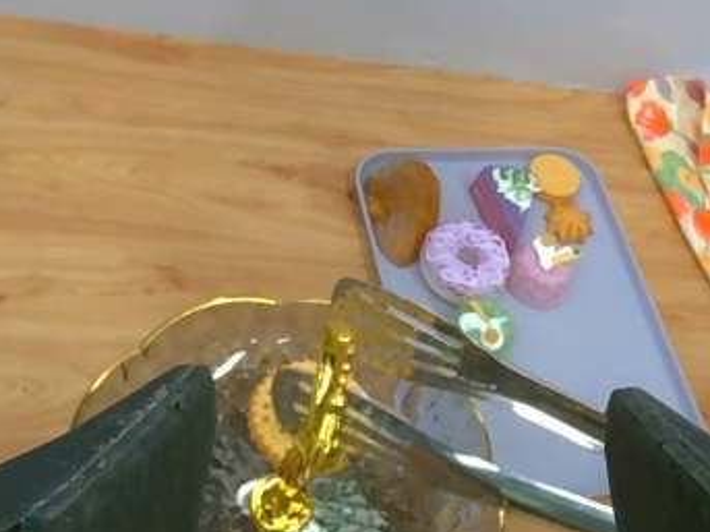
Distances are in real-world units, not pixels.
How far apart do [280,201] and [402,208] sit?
0.095 m

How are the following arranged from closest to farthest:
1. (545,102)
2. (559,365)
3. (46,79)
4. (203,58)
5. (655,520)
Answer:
(655,520) < (559,365) < (46,79) < (203,58) < (545,102)

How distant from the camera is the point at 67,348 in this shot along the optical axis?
1.956ft

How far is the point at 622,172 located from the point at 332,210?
27.6 centimetres

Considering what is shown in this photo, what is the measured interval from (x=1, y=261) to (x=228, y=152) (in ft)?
0.621

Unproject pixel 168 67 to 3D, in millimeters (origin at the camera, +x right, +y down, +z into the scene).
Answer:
(-151, -162, 747)

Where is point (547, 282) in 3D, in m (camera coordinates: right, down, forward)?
(0.147, 0.013, 0.672)

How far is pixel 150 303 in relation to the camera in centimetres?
62.7

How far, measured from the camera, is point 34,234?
0.637m

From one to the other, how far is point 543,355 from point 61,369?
341 mm

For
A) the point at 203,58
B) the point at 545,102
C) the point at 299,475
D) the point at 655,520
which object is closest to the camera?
the point at 655,520

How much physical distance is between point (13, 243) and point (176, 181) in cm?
12.5

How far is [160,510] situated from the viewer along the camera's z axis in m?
0.121

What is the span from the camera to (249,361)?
349mm

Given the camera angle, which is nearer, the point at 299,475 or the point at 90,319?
the point at 299,475

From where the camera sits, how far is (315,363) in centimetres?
34.9

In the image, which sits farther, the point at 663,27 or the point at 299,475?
the point at 663,27

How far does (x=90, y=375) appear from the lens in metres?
0.589

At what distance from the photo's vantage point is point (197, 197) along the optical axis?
684 millimetres

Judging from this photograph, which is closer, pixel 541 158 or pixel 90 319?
pixel 90 319

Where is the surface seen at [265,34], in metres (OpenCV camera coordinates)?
(-0.074, -0.196, 0.770)

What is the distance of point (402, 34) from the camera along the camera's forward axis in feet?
2.546

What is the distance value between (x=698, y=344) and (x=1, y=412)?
1.694ft
